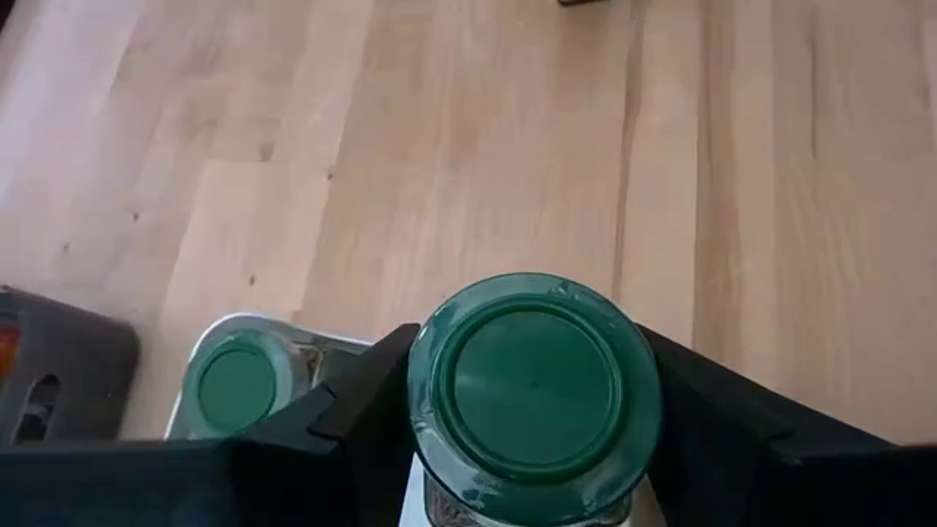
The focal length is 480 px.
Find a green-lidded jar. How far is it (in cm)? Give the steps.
Position in the image: (527, 375)
Opposite edges: (409, 399), (662, 399)
Size in the image = 662 - 409 = 253 px
Real size ≈ 4.3 cm
Depth = focal length × real size / size in the image = 480 × 4.3 / 253 = 8.2 cm
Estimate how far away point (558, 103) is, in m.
0.319
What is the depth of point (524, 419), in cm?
7.8
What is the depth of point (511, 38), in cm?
33.5
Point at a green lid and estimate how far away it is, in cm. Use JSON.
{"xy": [441, 426], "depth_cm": 7.8}
